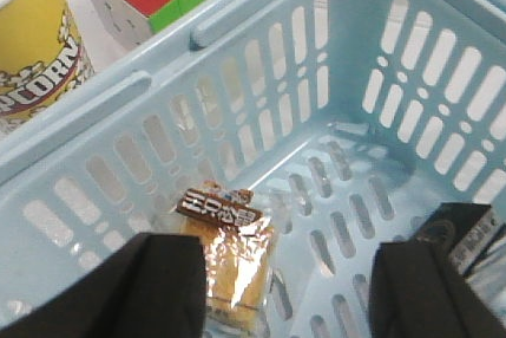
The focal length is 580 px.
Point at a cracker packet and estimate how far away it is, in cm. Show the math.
Position in the image: (234, 229)
Opposite edges: (211, 181), (256, 319)
Apparent span = sqrt((256 - 211)^2 + (319 - 181)^2) = 145 px
Real span ≈ 9.7 cm
Depth = focal length * real span / apparent span = 580 * 9.7 / 145 = 38.8 cm
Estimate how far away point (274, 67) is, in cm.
38.5
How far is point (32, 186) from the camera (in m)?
0.292
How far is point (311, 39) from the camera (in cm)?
39.0
